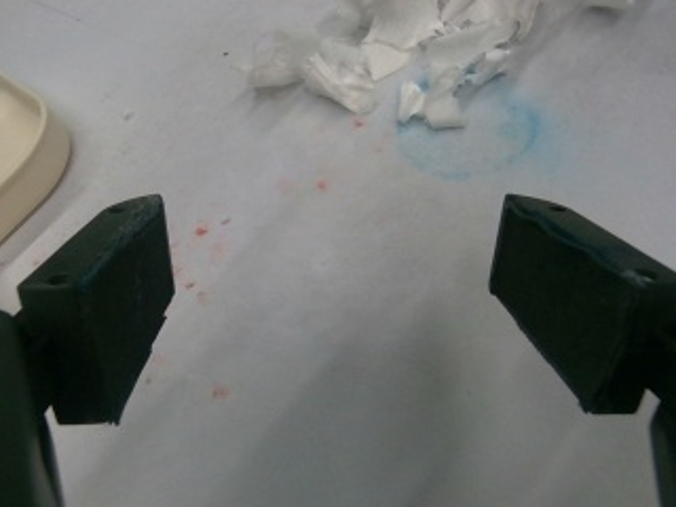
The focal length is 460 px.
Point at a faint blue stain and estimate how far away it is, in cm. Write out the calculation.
Position in the image: (503, 142)
Edges: (397, 143), (548, 120)
Span in pixels = √((548 - 397)² + (143 - 120)²) = 153 px
Actual span ≈ 4.8 cm
Depth = focal length × actual span / span in pixels = 460 × 4.8 / 153 = 14.4 cm
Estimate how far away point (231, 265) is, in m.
0.15
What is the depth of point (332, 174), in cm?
15.8
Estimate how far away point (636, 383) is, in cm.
7.3
